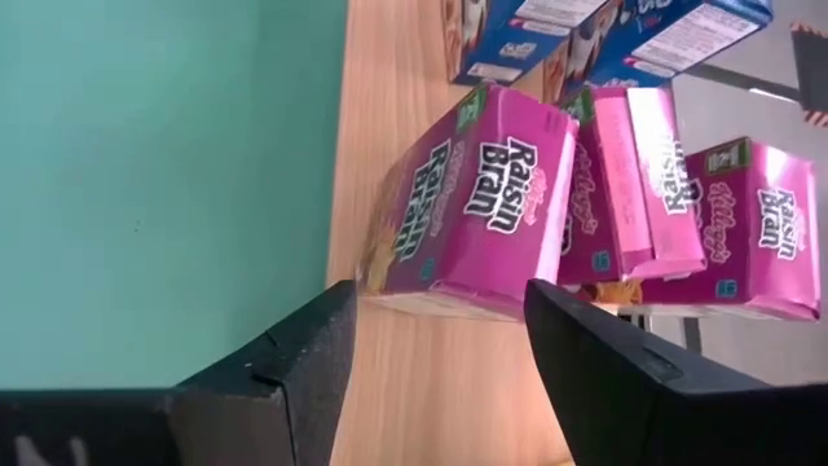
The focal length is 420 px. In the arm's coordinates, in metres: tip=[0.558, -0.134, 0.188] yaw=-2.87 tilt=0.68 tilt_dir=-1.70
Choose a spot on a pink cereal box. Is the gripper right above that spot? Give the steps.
Pink cereal box: at (630, 233)
Going straight down, the gripper lands at: (438, 304)
Gap right in the image ≈ 0.069 m
Gap up in the image ≈ 0.025 m
Image right, in the arm's axes = (cos(yaw), sin(yaw)) = (cos(-2.87), sin(-2.87)) = (-0.963, -0.268)
Image up, in the arm's axes = (-sin(yaw), cos(yaw)) = (0.268, -0.963)
Move = gap right * image right + gap up * image up = 0.069 * (-0.963, -0.268) + 0.025 * (0.268, -0.963) = (-0.060, -0.043) m
New position = tip + move = (0.558, -0.134) + (-0.060, -0.043) = (0.498, -0.177) m
Length of the move = sqrt((-0.060)^2 + (-0.043)^2) = 0.074 m
Lined up (within 0.02 m)? 0.074 >= 0.02, so no
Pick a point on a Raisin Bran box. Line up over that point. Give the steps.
Raisin Bran box: at (467, 221)
Going straight down, the gripper lands at: (438, 304)
Gap right in the image ≈ 0.006 m
Gap up in the image ≈ 0.022 m
Image right, in the arm's axes = (cos(yaw), sin(yaw)) = (cos(-2.87), sin(-2.87)) = (-0.963, -0.268)
Image up, in the arm's axes = (-sin(yaw), cos(yaw)) = (0.268, -0.963)
Move = gap right * image right + gap up * image up = 0.006 * (-0.963, -0.268) + 0.022 * (0.268, -0.963) = (0.000, -0.023) m
New position = tip + move = (0.558, -0.134) + (0.000, -0.023) = (0.558, -0.157) m
Length of the move = sqrt(0.000^2 + (-0.023)^2) = 0.023 m
Already lined up (within 0.02 m)? 0.023 >= 0.02, so no
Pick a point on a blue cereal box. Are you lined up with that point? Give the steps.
Blue cereal box: at (642, 39)
Going straight down, the gripper lands at: (438, 304)
Gap right in the image ≈ 0.125 m
Gap up in the image ≈ 0.141 m
Image right, in the arm's axes = (cos(yaw), sin(yaw)) = (cos(-2.87), sin(-2.87)) = (-0.963, -0.268)
Image up, in the arm's axes = (-sin(yaw), cos(yaw)) = (0.268, -0.963)
Move = gap right * image right + gap up * image up = 0.125 * (-0.963, -0.268) + 0.141 * (0.268, -0.963) = (-0.083, -0.169) m
New position = tip + move = (0.558, -0.134) + (-0.083, -0.169) = (0.475, -0.303) m
Length of the move = sqrt((-0.083)^2 + (-0.169)^2) = 0.188 m
Lined up (within 0.02 m)? 0.188 >= 0.02, so no
